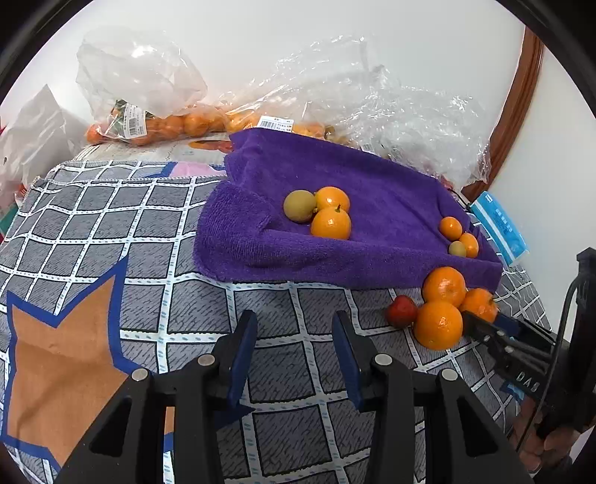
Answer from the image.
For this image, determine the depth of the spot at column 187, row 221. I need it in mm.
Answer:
Looks like 167 mm.
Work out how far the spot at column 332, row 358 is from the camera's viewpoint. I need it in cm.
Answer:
The spot at column 332, row 358 sits about 12.6 cm away.
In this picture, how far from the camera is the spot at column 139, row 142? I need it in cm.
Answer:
23.6 cm from the camera.
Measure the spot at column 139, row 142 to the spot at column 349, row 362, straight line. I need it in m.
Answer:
I get 0.349 m.
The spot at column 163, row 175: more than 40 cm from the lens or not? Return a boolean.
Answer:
false
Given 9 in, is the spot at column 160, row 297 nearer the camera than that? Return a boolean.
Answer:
true
